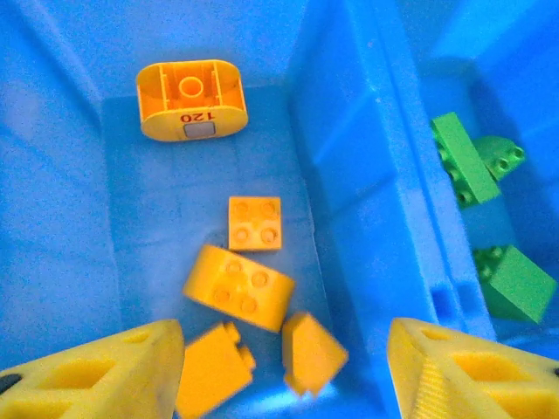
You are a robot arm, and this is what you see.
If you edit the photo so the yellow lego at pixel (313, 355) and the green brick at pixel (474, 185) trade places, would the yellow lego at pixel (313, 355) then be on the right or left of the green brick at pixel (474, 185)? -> Right.
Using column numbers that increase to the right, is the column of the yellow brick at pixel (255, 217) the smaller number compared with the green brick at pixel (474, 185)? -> Yes.
